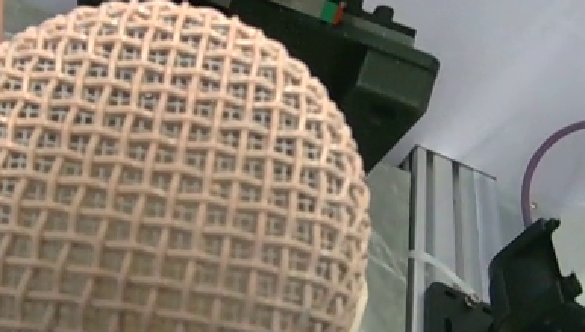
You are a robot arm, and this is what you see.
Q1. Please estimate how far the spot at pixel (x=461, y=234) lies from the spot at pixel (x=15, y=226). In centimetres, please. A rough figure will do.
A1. About 60 cm

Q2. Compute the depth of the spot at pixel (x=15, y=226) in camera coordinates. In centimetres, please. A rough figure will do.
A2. About 6 cm

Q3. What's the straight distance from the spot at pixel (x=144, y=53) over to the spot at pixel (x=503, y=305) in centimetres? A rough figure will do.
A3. About 38 cm

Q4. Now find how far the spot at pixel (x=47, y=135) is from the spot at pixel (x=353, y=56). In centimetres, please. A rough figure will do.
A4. About 13 cm

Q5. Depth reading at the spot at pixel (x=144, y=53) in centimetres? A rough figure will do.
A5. About 7 cm

